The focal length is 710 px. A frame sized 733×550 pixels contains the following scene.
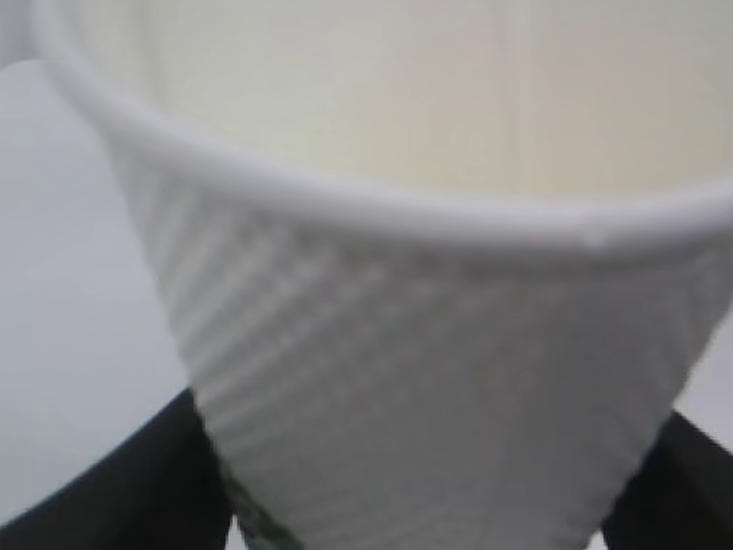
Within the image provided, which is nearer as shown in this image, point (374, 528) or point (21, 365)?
point (374, 528)

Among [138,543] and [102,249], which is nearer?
[138,543]

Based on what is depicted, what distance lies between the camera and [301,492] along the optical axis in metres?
0.080

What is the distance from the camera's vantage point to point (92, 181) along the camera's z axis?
1.642 feet

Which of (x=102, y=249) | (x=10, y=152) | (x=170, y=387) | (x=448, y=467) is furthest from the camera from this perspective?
(x=10, y=152)

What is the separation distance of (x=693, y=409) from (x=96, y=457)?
0.258 meters

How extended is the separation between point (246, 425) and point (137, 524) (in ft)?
0.059

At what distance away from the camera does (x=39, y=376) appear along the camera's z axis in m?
0.352

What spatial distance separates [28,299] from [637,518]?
0.374m

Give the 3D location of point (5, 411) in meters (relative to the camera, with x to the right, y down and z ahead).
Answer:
(-0.161, 0.060, 0.336)

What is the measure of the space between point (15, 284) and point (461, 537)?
0.389 meters

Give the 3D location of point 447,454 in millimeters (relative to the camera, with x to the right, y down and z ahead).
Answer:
(8, 17, 69)

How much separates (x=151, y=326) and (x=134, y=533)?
30.4cm

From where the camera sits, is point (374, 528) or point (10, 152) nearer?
point (374, 528)

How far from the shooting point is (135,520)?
0.270ft

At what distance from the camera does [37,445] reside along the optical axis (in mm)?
318

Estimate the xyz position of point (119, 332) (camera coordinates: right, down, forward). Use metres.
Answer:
(-0.125, 0.029, 0.373)

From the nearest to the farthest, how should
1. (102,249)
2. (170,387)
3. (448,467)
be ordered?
1. (448,467)
2. (170,387)
3. (102,249)

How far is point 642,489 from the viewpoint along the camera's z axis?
0.313ft

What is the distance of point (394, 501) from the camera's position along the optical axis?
0.247 feet

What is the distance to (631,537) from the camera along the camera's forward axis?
0.102m

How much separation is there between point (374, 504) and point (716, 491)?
0.130 ft

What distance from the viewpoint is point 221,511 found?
0.112 m
